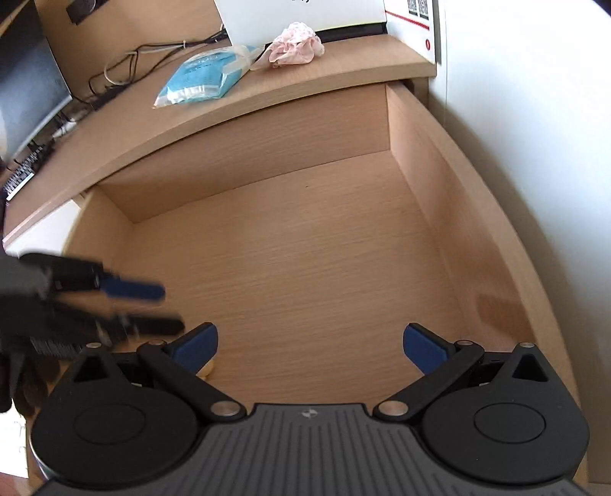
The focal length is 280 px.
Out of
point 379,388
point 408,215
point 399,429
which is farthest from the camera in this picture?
point 408,215

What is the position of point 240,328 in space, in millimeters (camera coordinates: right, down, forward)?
(-64, 61, 245)

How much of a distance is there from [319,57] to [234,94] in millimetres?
110

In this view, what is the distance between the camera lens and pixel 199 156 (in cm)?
30.2

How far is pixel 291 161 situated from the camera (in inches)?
12.86

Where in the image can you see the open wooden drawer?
[420, 160]

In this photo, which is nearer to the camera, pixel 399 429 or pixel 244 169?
pixel 399 429

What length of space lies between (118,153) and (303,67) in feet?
0.80

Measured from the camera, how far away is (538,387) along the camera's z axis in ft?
0.17

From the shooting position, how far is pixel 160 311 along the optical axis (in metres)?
0.28

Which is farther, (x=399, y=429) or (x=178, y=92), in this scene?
(x=178, y=92)

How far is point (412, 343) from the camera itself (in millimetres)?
114

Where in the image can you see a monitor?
(27, 99)

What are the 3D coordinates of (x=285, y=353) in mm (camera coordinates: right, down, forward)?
(-22, 76, 223)

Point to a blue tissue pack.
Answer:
[202, 78]

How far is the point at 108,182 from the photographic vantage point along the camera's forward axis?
0.975ft

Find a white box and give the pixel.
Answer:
(305,15)

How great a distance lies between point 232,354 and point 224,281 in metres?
0.08

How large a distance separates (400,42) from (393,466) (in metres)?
0.39

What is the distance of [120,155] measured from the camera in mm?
271

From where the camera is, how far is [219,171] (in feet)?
1.06
